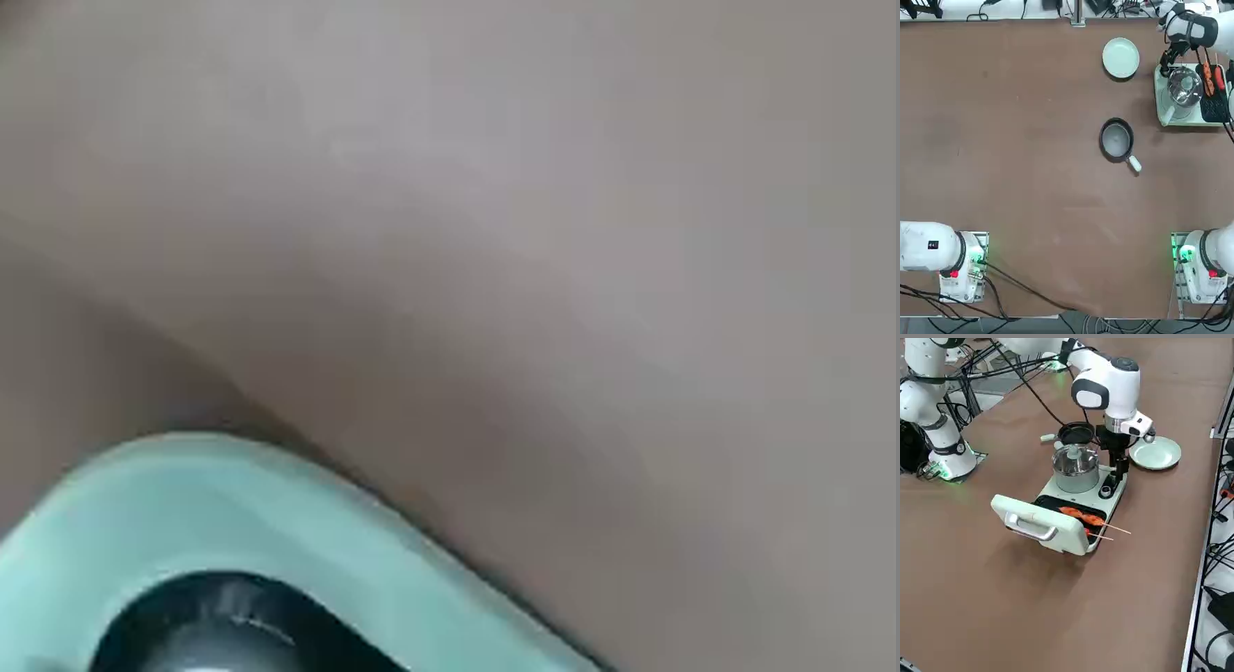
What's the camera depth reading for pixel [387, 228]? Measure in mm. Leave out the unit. 228
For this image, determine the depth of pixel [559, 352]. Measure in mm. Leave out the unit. 234
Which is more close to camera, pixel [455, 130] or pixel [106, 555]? pixel [106, 555]
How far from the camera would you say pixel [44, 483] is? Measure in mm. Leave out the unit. 226
